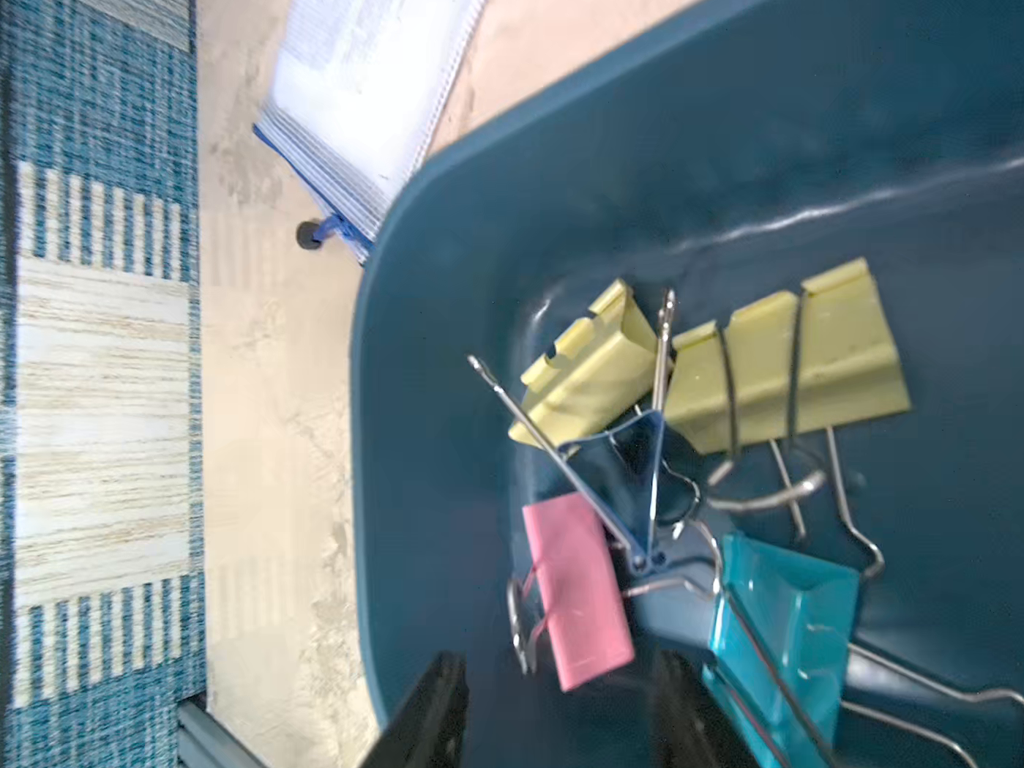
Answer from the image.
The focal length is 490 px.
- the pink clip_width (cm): 2.3
